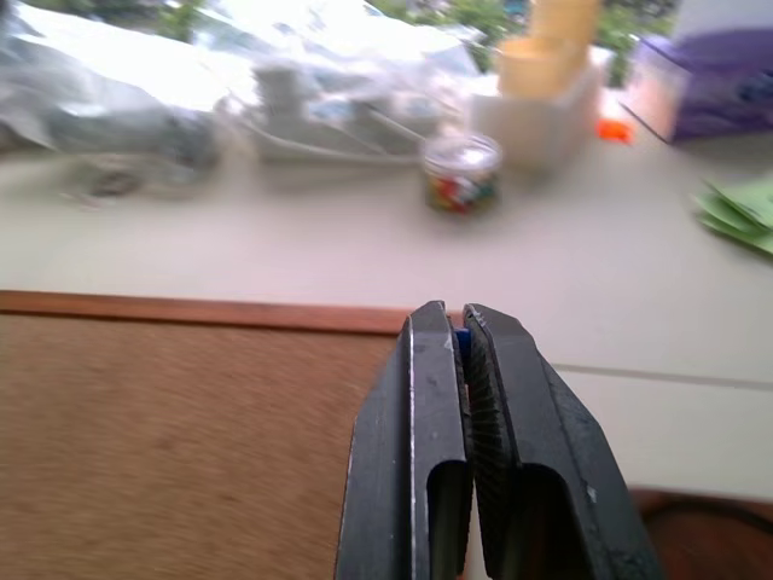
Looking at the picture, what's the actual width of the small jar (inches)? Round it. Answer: 2 inches
